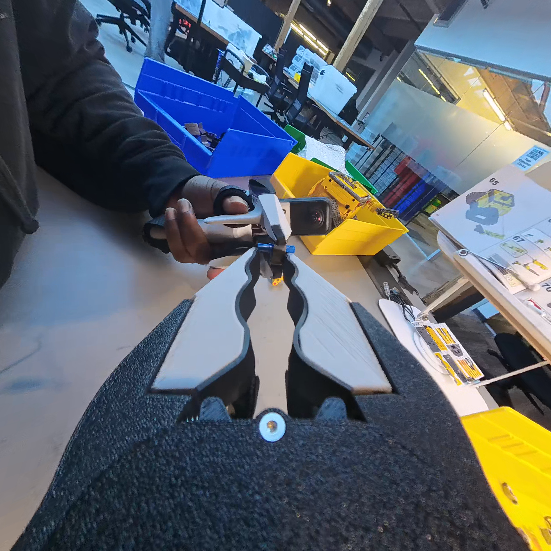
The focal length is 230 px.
Operator: I need the actual distance from the blue bin at <237, 141> to the instruction booklet at <509, 222>, not the on-screen one. (in cm) A rough figure will do.
Robot: Approx. 46 cm
Operator: Is the blue bin at <237, 141> nearer the camera than the spot at <26, 25> is? (yes/no)
Robot: No
Operator: Which is the more distant of the spot at <302, 137> and the yellow model at <344, 194>?
Robot: The spot at <302, 137>
Operator: Range to the instruction booklet at <509, 222>, in cm? A rough figure will do.
Robot: Approx. 35 cm
